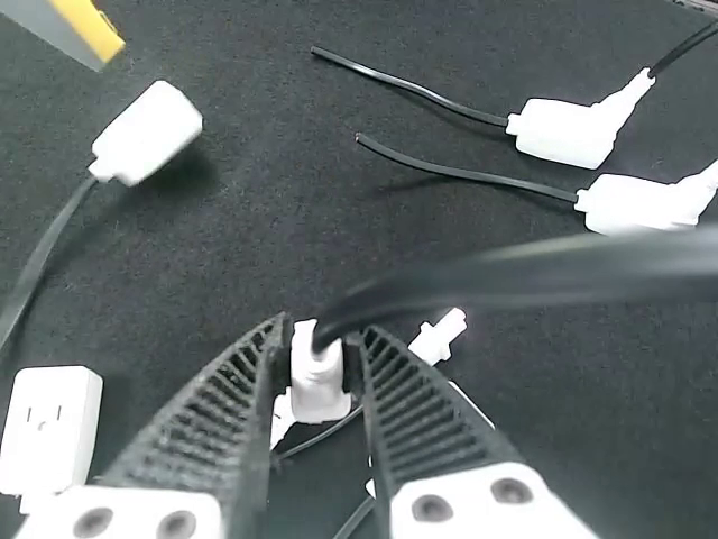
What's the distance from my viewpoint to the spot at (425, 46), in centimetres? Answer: 33.1 centimetres
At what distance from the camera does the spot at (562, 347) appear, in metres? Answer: 0.244 metres
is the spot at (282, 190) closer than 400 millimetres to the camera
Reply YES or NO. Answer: YES
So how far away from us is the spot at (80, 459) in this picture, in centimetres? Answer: 20.8 centimetres
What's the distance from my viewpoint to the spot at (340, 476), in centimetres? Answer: 21.6 centimetres
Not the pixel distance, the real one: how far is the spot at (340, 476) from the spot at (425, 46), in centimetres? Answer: 26.2 centimetres
